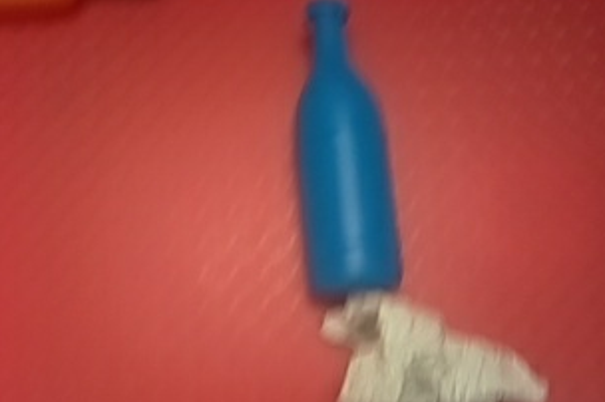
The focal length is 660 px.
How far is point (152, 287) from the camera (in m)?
0.260
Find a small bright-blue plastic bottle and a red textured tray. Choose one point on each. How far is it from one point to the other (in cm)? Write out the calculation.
Small bright-blue plastic bottle: at (345, 164), depth ~ 24.2 cm
Red textured tray: at (6, 273), depth ~ 26.4 cm
Difference across the image ~ 13.9 cm
Depth difference = 26.4 - 24.2 = 2.2 cm
Distance = sqrt(difference across the image**2 + depth difference**2) = sqrt(13.9**2 + 2.2**2) = 14.1 cm
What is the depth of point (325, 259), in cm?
24.1
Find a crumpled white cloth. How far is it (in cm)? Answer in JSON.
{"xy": [422, 371], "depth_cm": 23.1}
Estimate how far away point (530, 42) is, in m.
0.268
